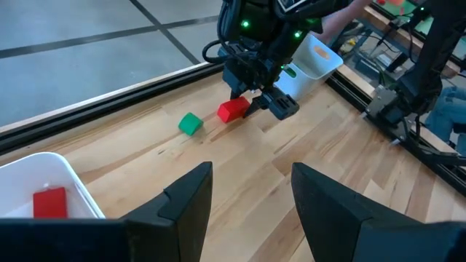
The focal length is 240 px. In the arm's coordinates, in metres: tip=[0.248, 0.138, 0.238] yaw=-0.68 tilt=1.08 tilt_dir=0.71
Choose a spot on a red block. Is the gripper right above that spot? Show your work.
Red block: at (50, 201)
Spot straight below the gripper: below the picture
Gap right in the picture ≈ -0.165 m
Gap up in the picture ≈ 0.061 m
Picture right, in the arm's axes = (cos(yaw), sin(yaw)) = (cos(-0.68), sin(-0.68)) = (0.778, -0.629)
Picture up, in the arm's axes = (-sin(yaw), cos(yaw)) = (0.629, 0.778)
Move = gap right × picture right + gap up × picture up = -0.165 × (0.778, -0.629) + 0.061 × (0.629, 0.778) = (-0.090, 0.151) m
New position = tip + move = (0.248, 0.138) + (-0.090, 0.151) = (0.158, 0.289) m
Length of the move = √((-0.090)² + 0.151²) = 0.176 m
Lined up (within 0.02 m)? 0.176 ≥ 0.02, so no
